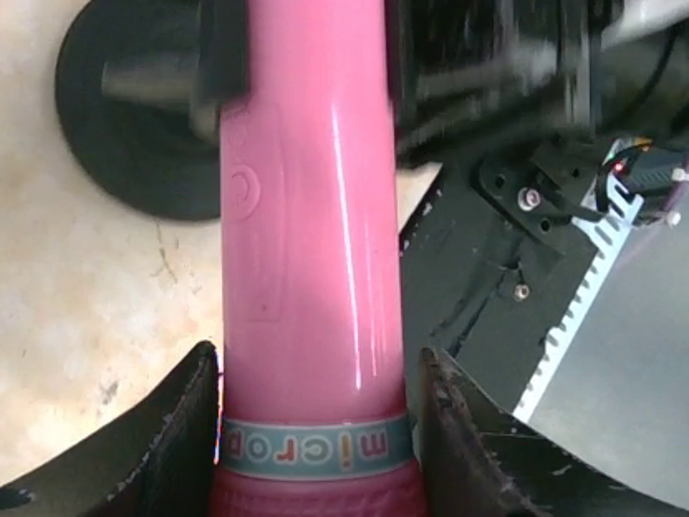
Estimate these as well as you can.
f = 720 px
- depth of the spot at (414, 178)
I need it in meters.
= 0.394
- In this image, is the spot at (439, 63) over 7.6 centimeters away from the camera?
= yep
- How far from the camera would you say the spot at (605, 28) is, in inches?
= 5.9
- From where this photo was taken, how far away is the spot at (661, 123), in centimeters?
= 20.5
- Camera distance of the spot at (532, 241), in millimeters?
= 424
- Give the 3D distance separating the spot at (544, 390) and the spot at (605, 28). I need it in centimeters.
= 31.1
